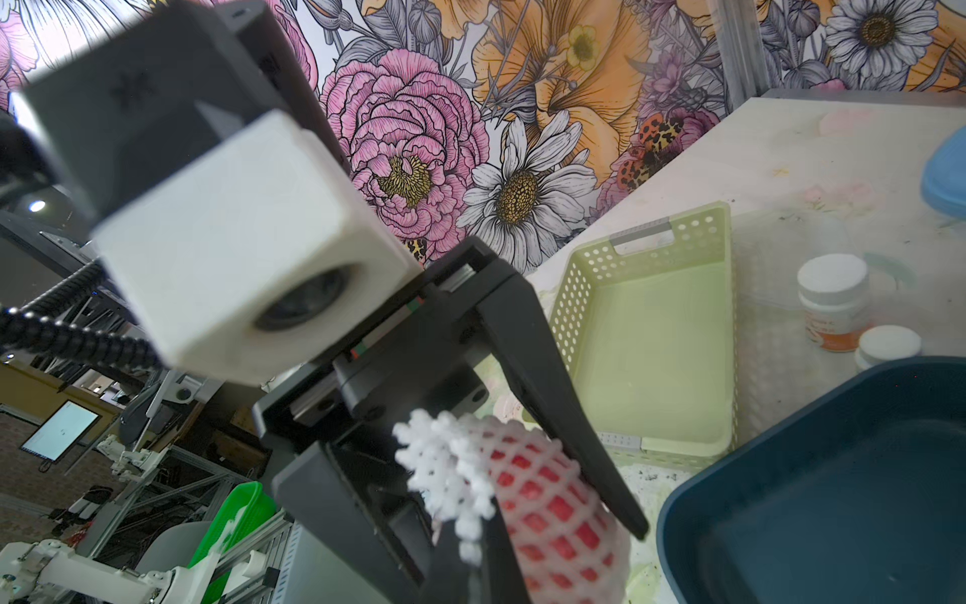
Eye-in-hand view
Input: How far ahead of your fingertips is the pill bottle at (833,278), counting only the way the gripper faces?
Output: about 0.204 meters
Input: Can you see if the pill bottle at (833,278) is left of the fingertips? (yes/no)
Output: no
